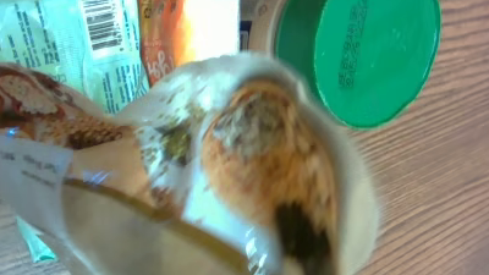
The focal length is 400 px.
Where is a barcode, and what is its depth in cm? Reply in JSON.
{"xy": [99, 0], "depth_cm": 15.4}
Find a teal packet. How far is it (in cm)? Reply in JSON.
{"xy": [50, 23], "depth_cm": 14.7}
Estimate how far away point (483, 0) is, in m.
0.293
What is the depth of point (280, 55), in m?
0.155
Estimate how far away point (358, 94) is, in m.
0.155
